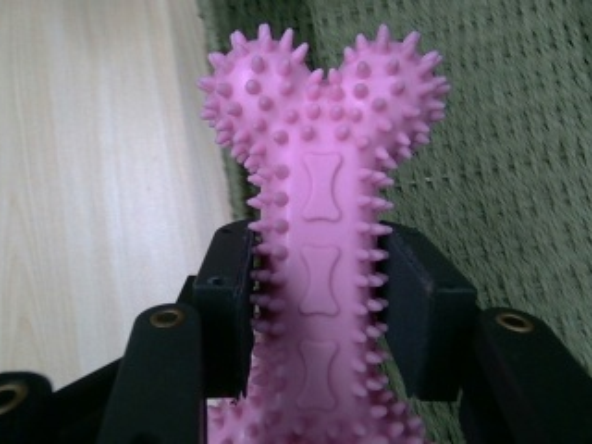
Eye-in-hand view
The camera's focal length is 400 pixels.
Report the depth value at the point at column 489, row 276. 25 cm
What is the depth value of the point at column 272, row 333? 8 cm
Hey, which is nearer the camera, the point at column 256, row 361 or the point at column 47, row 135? the point at column 256, row 361
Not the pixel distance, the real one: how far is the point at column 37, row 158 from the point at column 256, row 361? 28 cm
